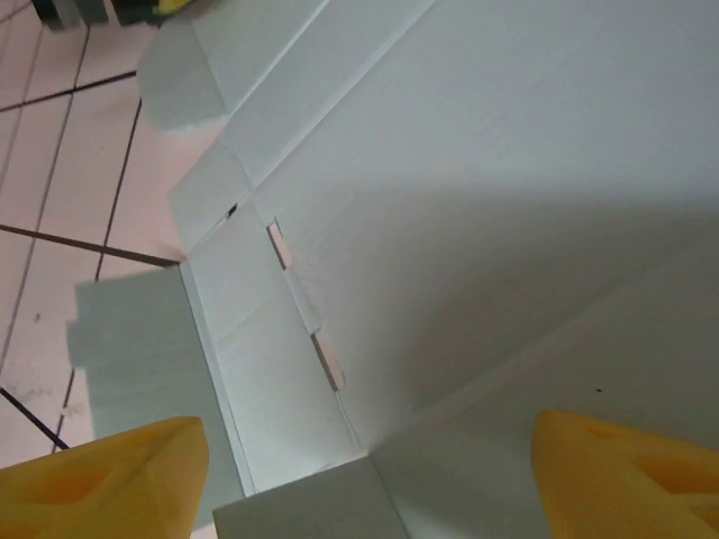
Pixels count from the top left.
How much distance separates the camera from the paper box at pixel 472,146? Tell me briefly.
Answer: Looks like 11.9 cm.
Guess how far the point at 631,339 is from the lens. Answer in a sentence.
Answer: The point at 631,339 sits about 9.0 cm away.
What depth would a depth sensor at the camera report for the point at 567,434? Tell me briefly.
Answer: Maybe 7.9 cm.
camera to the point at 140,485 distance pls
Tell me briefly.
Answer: About 6.9 cm from the camera.
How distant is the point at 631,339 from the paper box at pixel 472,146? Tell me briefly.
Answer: roughly 6.1 cm
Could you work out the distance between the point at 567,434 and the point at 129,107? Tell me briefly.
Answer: Close to 26.2 cm.
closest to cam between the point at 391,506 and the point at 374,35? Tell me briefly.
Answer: Should be the point at 391,506.
